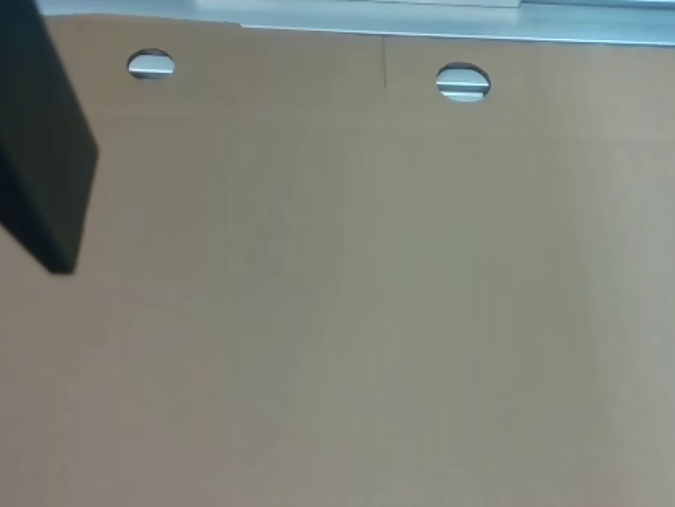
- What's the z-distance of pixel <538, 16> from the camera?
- 60.1 cm
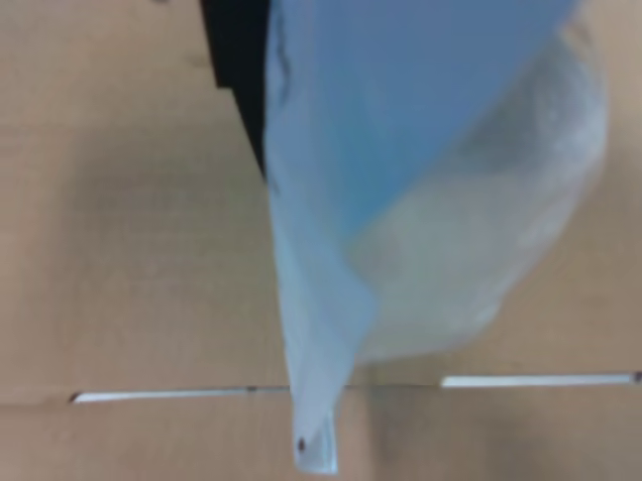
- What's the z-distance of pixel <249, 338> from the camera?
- 14.1 cm
